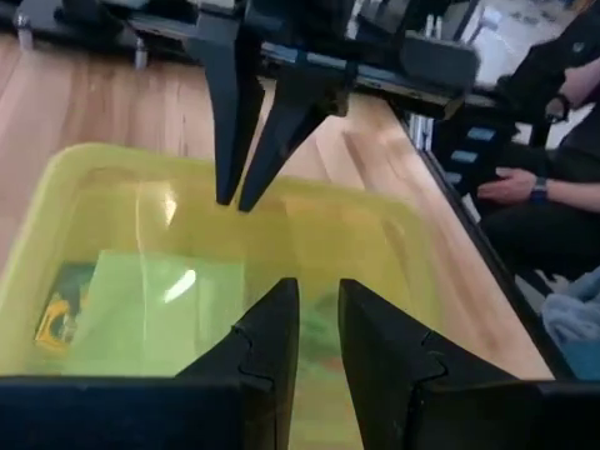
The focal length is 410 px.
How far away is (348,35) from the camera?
0.656 ft

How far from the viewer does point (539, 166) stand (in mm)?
1215

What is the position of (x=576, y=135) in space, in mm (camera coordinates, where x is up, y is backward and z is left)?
(249, -1143, -770)

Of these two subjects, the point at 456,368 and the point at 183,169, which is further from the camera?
the point at 183,169

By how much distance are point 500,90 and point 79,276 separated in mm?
625

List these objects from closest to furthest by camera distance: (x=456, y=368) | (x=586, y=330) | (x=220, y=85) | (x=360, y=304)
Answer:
(x=456, y=368), (x=360, y=304), (x=220, y=85), (x=586, y=330)

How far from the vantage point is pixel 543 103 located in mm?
601

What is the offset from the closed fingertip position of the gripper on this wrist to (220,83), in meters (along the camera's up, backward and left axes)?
(0.087, -0.080, 0.044)

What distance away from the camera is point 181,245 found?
10.94 inches

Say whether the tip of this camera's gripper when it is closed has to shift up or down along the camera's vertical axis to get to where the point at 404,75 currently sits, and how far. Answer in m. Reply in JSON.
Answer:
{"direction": "up", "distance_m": 0.094}

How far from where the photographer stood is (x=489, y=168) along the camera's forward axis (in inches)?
26.14

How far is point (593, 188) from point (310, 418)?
1.15m

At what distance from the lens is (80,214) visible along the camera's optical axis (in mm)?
266

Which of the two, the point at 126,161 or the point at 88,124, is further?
the point at 88,124

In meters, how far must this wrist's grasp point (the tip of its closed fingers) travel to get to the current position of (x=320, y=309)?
0.17

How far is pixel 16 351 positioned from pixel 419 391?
0.727ft

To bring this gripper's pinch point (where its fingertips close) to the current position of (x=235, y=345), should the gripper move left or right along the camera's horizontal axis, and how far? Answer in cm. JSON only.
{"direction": "left", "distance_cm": 1.8}

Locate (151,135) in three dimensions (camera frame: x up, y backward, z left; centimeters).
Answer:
(7.9, -35.4, 13.1)

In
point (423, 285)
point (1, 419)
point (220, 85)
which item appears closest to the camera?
point (1, 419)

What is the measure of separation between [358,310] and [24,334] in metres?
0.21

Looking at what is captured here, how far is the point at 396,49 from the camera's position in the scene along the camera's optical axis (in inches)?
7.97

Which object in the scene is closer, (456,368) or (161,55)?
(456,368)

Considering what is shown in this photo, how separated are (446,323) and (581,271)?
1022mm

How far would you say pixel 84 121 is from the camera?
1.113 feet

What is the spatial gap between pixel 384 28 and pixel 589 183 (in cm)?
116.9

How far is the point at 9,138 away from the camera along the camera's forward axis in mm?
301

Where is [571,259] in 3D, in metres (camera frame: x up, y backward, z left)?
(-0.091, -1.085, -0.719)
